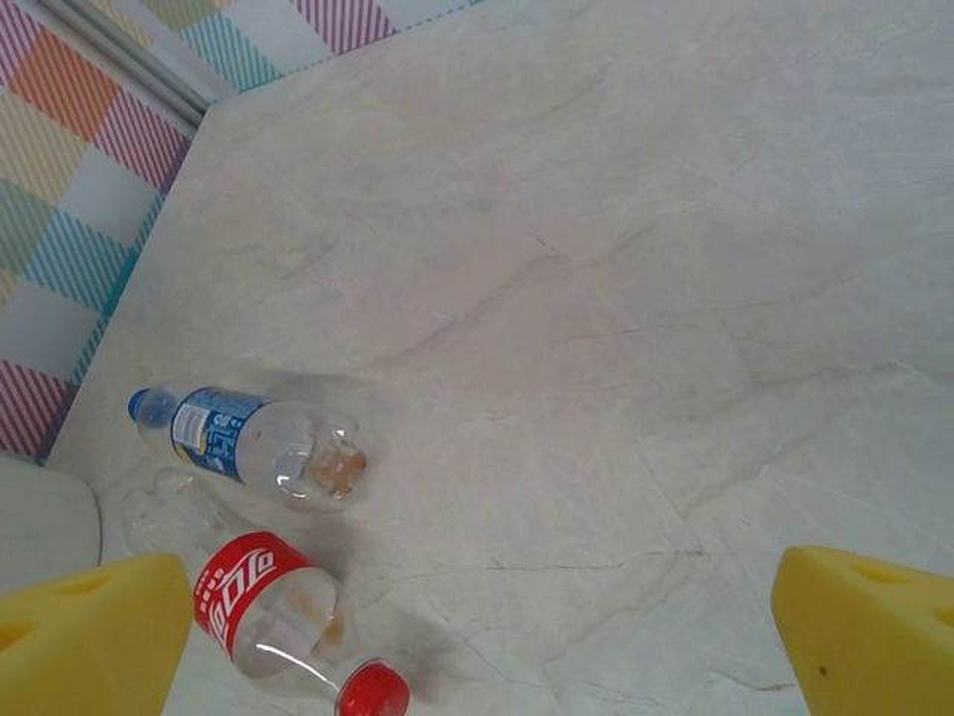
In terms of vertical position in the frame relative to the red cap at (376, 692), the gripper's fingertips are further up.
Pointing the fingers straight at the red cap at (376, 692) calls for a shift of 4.4 centimetres to the left and 17.4 centimetres down.
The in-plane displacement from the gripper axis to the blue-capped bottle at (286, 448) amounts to 10.3 centimetres to the left and 11.4 centimetres down.
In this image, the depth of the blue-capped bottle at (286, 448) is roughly 32.3 centimetres.
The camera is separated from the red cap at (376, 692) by 25.8 centimetres.
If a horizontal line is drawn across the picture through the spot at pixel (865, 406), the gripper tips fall below it.
